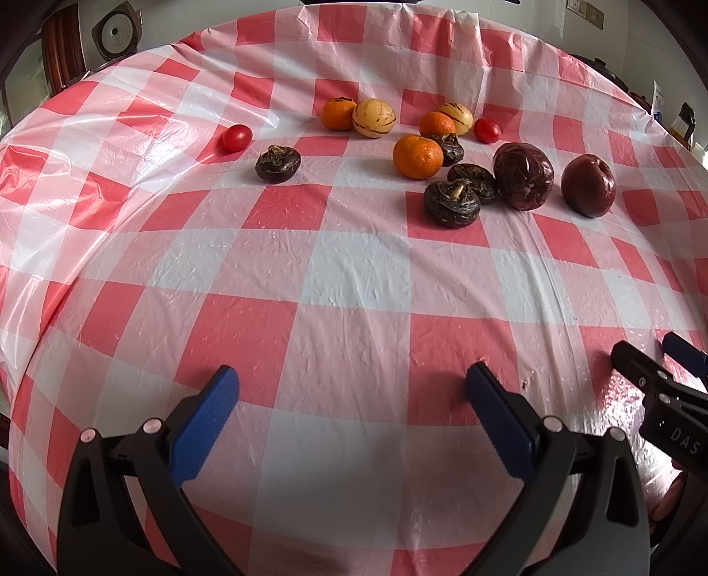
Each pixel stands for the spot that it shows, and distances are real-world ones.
**Question:** How far off is the point at (557, 224) from the point at (515, 150)?
**Answer:** 79 mm.

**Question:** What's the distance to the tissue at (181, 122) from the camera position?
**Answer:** Not in view.

**Question:** Is it the point at (394, 96) or the point at (498, 246) that's farther from the camera?
**Answer:** The point at (394, 96).

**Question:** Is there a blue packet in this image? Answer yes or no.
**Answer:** No.

